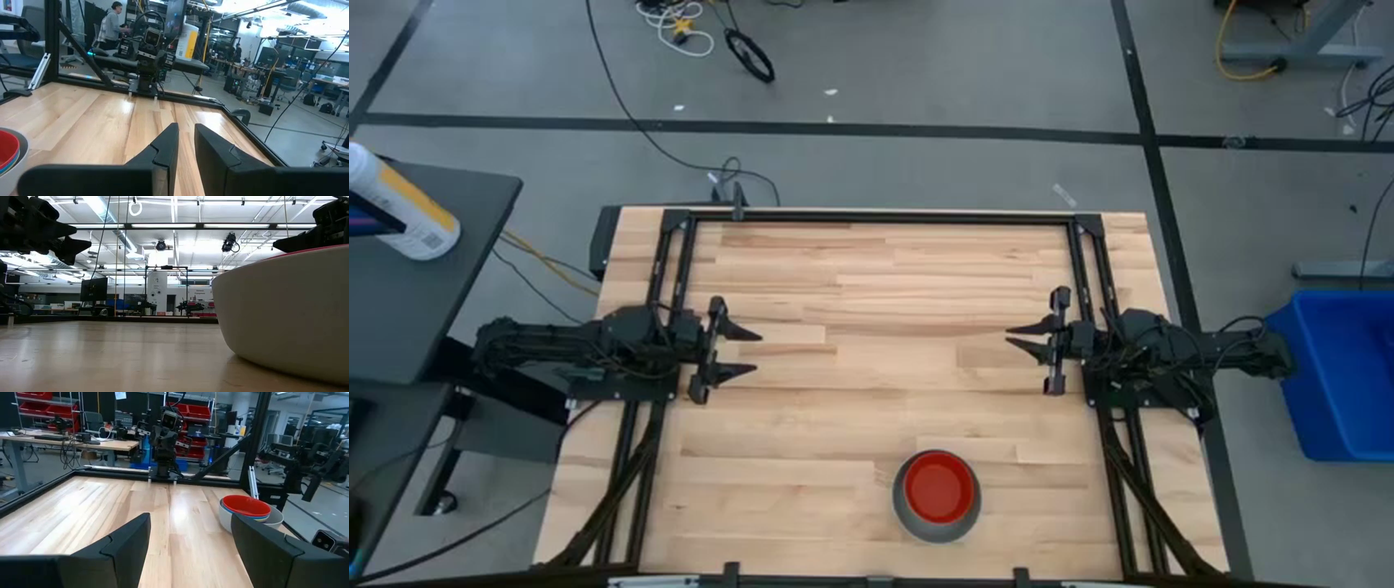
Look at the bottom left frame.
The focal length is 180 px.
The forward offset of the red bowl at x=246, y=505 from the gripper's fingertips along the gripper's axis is 35.9 cm.
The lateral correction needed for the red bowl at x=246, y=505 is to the right.
